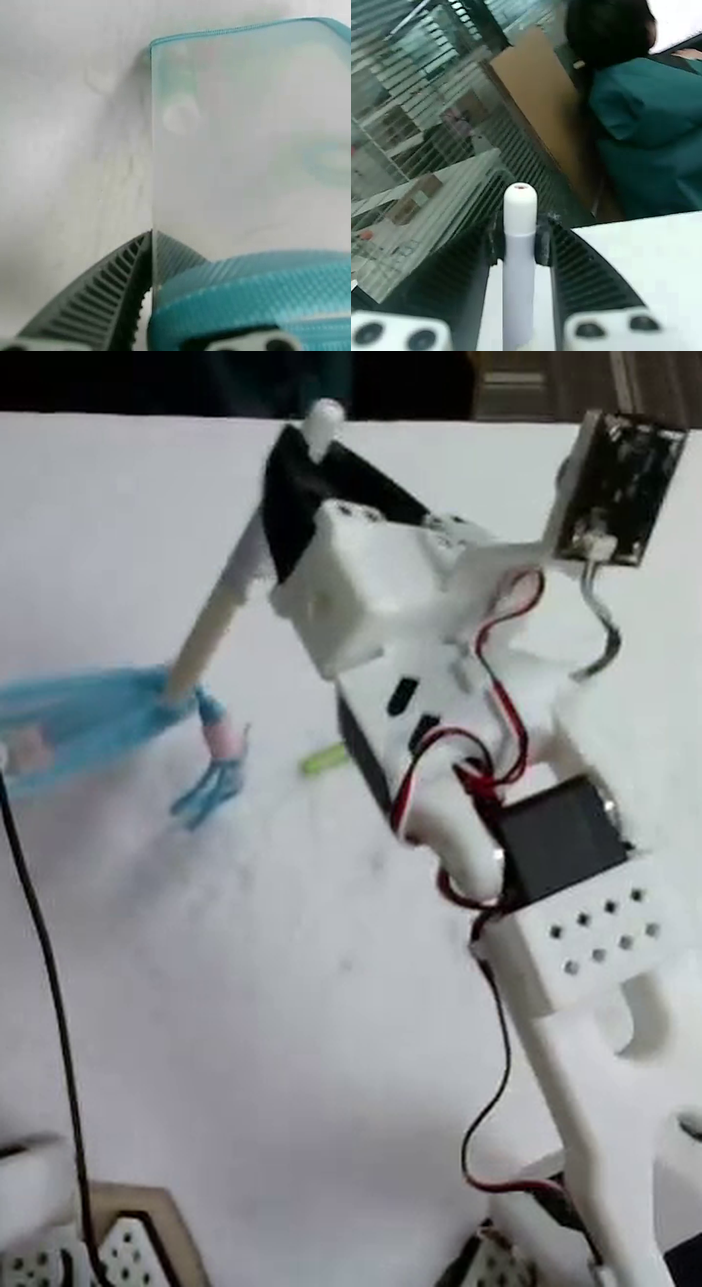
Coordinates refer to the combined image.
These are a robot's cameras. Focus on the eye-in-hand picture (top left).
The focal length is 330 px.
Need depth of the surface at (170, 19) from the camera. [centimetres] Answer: 23.1 cm.
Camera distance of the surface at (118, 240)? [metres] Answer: Roughly 0.263 m from the viewpoint.
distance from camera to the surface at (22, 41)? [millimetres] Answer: Roughly 234 mm.
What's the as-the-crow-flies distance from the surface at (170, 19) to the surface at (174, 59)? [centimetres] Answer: The distance is about 3.9 cm.
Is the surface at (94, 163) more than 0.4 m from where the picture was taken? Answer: No.
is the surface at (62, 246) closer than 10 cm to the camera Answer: No.
